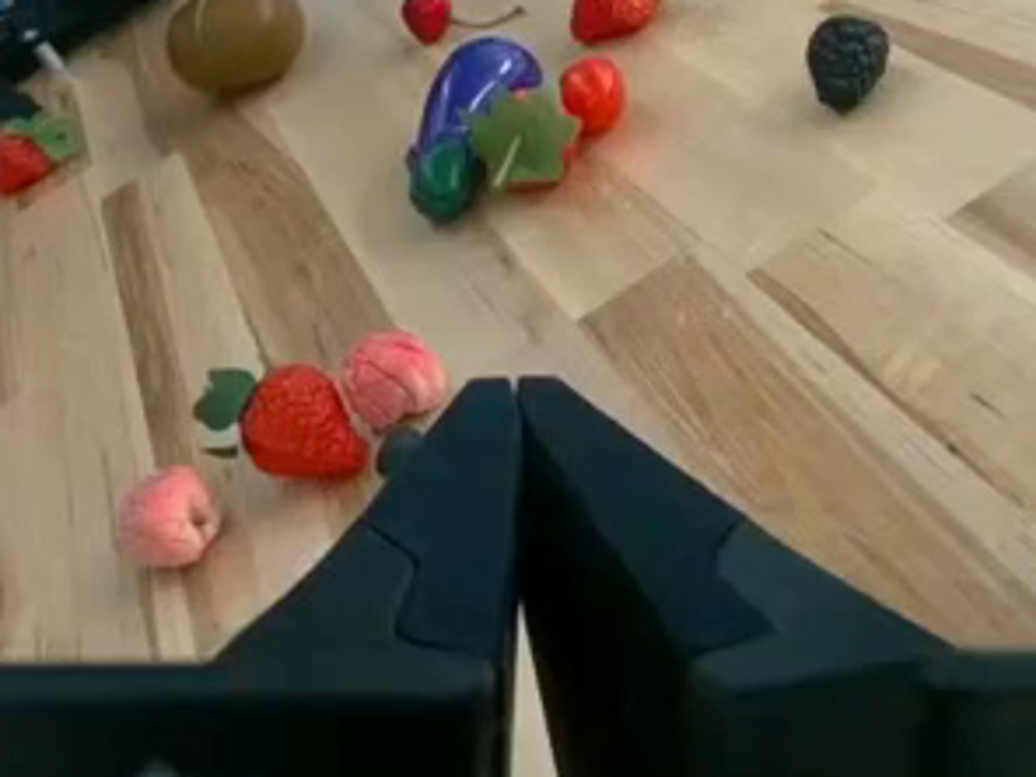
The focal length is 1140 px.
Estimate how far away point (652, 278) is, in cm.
32.2
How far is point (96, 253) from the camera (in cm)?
48.5
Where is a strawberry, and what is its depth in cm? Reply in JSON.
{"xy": [299, 435], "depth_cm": 31.4}
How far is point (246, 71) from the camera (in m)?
0.524
